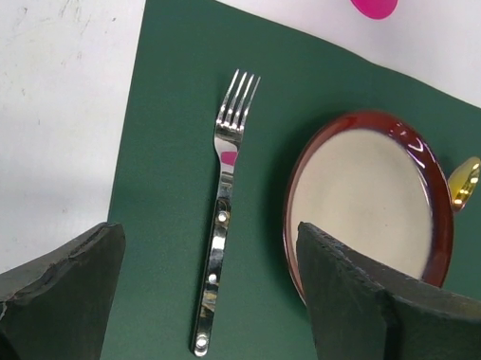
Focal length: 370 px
To grasp the spoon at (463, 181), the gripper must open about 1.1 in.
In the real world, the longest dimension of the spoon at (463, 181) is about 2.1 in.
In camera coordinates, the placemat has a depth of 11.3 in.
